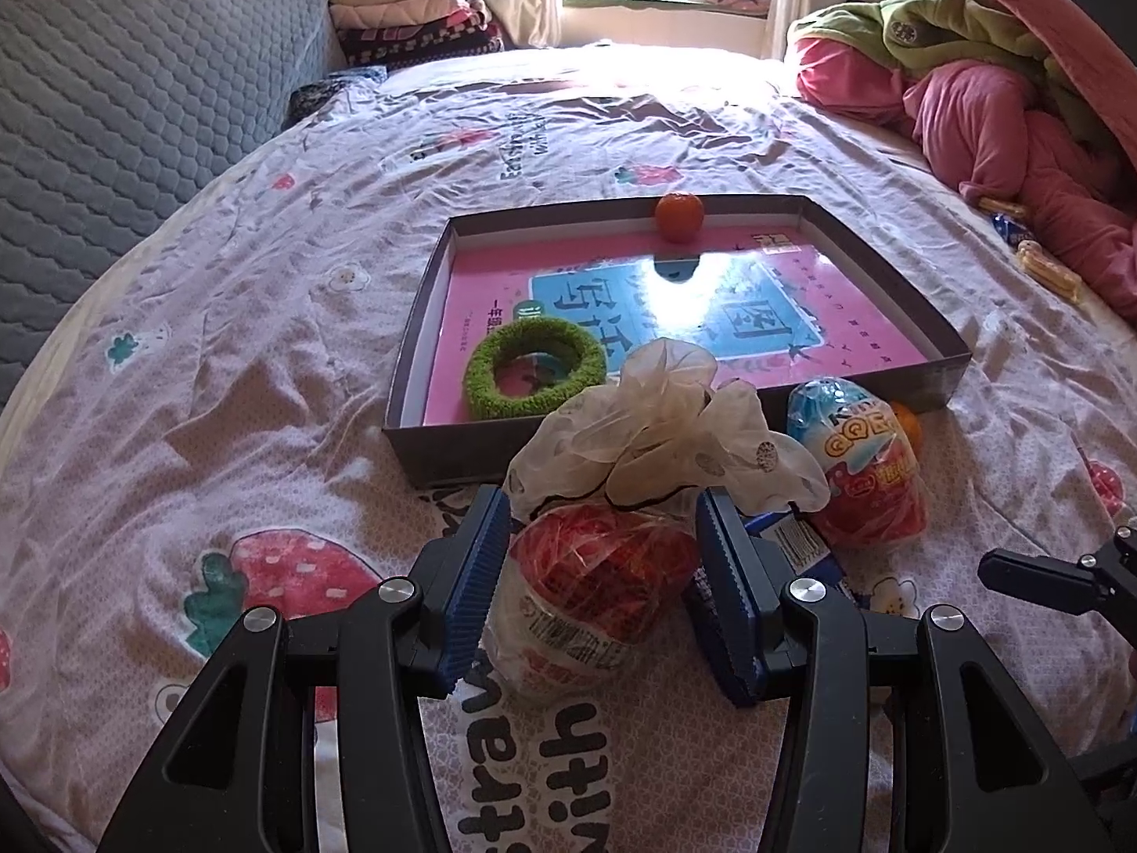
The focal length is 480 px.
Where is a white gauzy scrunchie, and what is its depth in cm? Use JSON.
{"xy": [661, 430], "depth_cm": 13.1}
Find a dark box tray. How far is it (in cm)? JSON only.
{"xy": [873, 274], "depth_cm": 30.1}
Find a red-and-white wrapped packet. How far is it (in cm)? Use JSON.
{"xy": [591, 586], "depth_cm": 12.3}
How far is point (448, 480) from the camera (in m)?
0.206
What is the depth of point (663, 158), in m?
0.518
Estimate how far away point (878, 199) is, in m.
0.475
